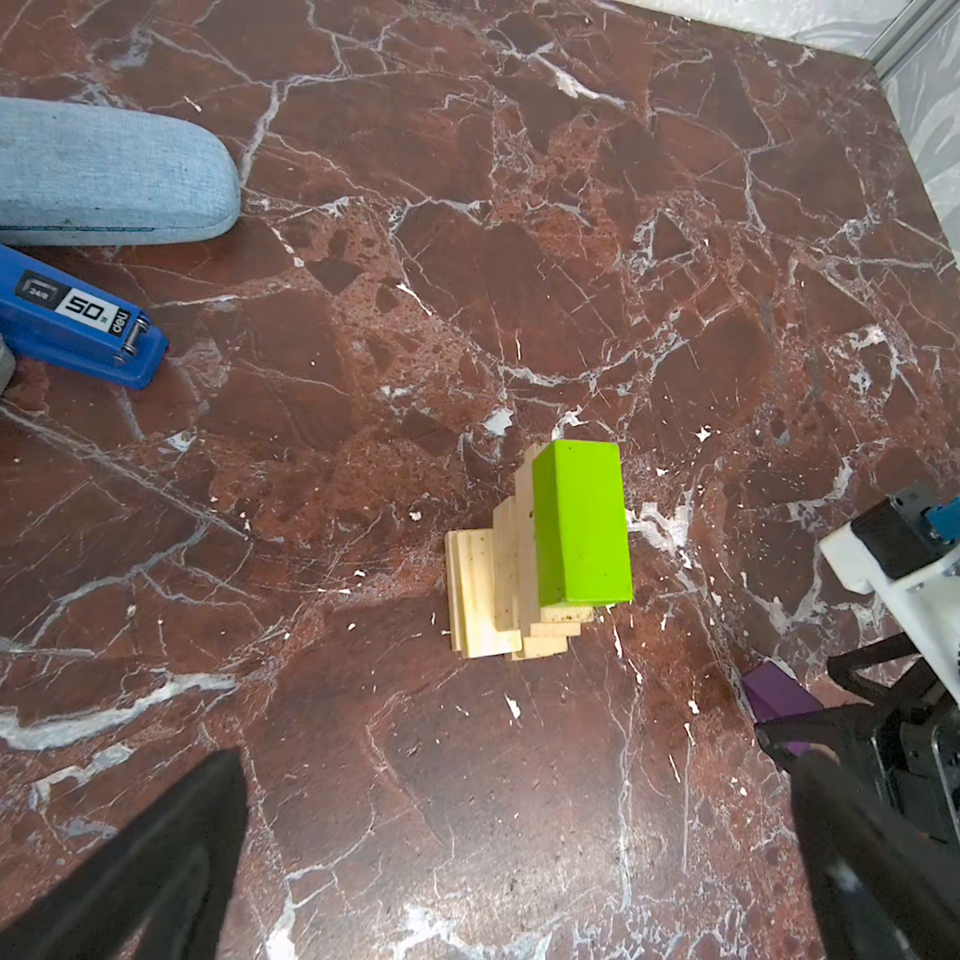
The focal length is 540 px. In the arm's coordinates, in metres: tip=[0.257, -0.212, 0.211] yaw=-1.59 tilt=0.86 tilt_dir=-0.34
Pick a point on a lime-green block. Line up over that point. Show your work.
Lime-green block: pixel (578, 471)
Where the gripper would land: (378, 719)
Gap right in the image ≈ 0.057 m
Gap up in the image ≈ 0.091 m
Image right, in the arm's axes = (cos(yaw), sin(yaw)) = (cos(-1.59), sin(-1.59)) = (-0.019, -1.000)
Image up, in the arm's axes = (-sin(yaw), cos(yaw)) = (1.000, -0.019)
Move = gap right · image right + gap up · image up = 0.057 · (-0.019, -1.000) + 0.091 · (1.000, -0.019) = (0.090, -0.059) m
Target = tip + move = (0.257, -0.212) + (0.090, -0.059) = (0.347, -0.271) m
Length of the move = √(0.090² + (-0.059)²) = 0.108 m
Lined up before moving (within 0.02 m)? 0.108 ≥ 0.02, so no
